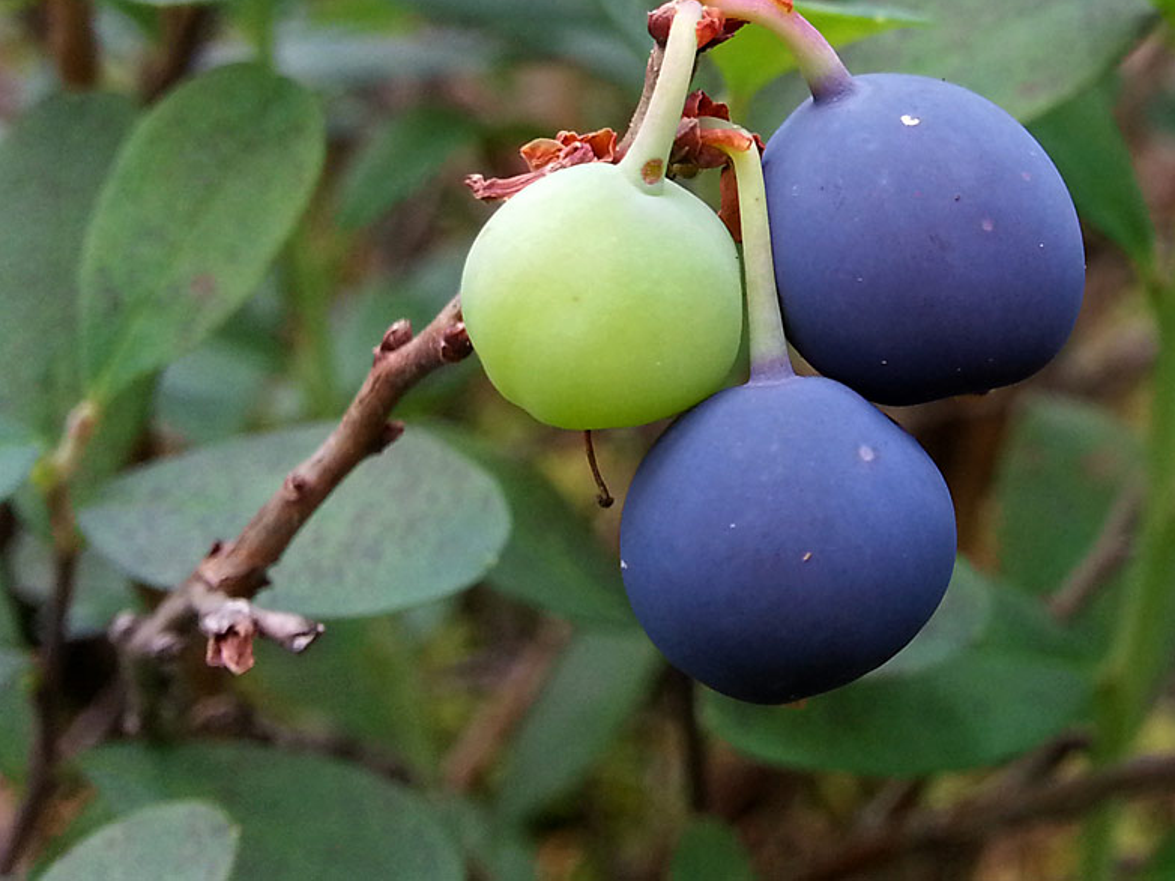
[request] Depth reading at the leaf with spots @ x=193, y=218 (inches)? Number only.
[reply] 3.3
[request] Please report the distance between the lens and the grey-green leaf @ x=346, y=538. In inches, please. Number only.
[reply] 3.1
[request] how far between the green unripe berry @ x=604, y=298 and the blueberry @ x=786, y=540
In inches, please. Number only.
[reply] 0.3
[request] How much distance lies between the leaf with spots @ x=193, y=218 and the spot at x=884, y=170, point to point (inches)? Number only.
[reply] 1.3
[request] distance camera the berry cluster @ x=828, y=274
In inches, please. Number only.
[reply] 2.5
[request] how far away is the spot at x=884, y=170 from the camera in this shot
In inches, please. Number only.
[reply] 2.5
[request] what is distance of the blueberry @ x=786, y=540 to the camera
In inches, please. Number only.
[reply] 2.4
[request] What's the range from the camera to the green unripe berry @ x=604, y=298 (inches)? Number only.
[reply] 2.3
